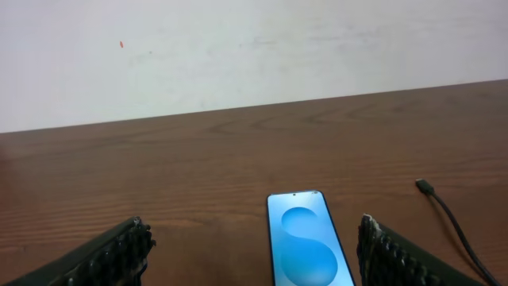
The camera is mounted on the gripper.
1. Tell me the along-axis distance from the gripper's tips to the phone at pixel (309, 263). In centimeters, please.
10.5 centimeters.
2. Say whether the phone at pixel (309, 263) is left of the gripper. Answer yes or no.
no
